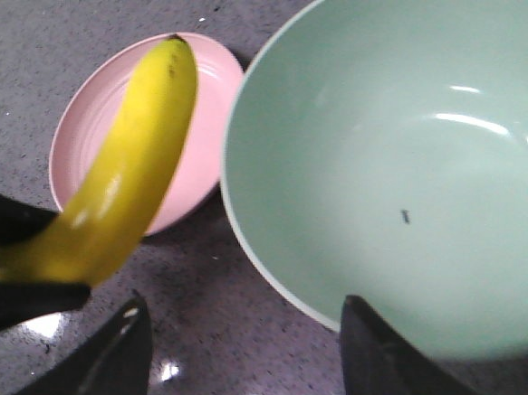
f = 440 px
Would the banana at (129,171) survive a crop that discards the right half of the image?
yes
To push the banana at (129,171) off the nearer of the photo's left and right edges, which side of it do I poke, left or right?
right
